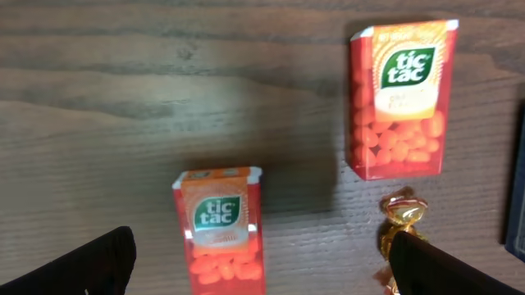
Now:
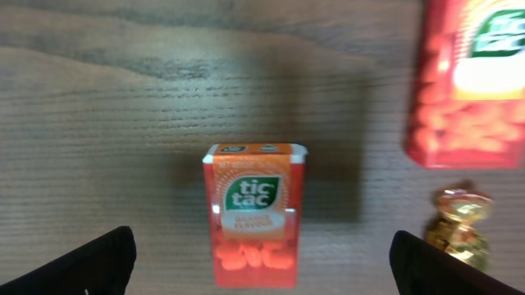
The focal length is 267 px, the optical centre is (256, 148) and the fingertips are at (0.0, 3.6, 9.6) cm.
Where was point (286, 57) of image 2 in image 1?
[238, 95]
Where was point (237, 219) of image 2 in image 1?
[207, 236]
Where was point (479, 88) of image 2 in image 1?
[398, 111]
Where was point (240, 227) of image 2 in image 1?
[210, 243]
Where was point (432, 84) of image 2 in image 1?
[362, 110]
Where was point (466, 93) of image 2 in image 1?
[388, 116]
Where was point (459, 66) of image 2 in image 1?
[378, 94]
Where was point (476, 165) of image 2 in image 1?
[408, 174]
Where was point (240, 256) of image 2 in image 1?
[214, 270]
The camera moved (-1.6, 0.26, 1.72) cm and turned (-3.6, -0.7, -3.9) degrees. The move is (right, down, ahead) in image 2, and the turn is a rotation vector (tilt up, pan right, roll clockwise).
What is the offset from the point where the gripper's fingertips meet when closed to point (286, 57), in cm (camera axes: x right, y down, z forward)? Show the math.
Same point in image 1: (238, 95)
Lens distortion: small
Corrected for the turn = (238, 95) rotated by (3.6, 0.7, 3.9) degrees = (245, 76)
Shift in x = 245 - 286 = -41 px
Pixels from centre = 245 - 256 = -11 px
Depth = (focal length * move right - pixels from centre * move ahead) / shift = (267 * (-1.6) - (-11) * 1.72) / (-41) = (-427.2 - (-18.92)) / (-41) = -408.28 / (-41) = 10.0 cm
Right of the camera = (x - centre x) * depth / focal length = (286 - 256) * 10.0 / 267 = 1.1 cm
Down from the camera = (y - centre y) * depth / focal length = (57 - 148) * 10.0 / 267 = -3.4 cm
Offset = (right, down, depth) - fingertips = (1.1, -3.4, 10.0) - (0.0, 3.6, 9.6) = (1.1, -7.0, 0.4) cm
Would closing now pinch that exact spot? no
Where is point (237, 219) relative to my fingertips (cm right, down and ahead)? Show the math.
Same point in image 1: (207, 236)
Lens distortion: small
Corrected for the turn = (207, 236) rotated by (3.6, 0.7, 3.9) degrees = (206, 214)
Shift in x = 206 - 237 = -31 px
Pixels from centre = 206 - 256 = -50 px
Depth = (focal length * move right - pixels from centre * move ahead) / shift = (267 * (-1.6) - (-50) * 1.72) / (-31) = (-427.2 - (-86)) / (-31) = -341.2 / (-31) = 11.0 cm
Right of the camera = (x - centre x) * depth / focal length = (237 - 256) * 11.0 / 267 = -0.8 cm
Down from the camera = (y - centre y) * depth / focal length = (219 - 148) * 11.0 / 267 = 2.9 cm
Offset = (right, down, depth) - fingertips = (-0.8, 2.9, 11.0) - (0.0, 3.6, 9.6) = (-0.8, -0.7, 1.4) cm
Would closing now pinch that exact spot? maybe
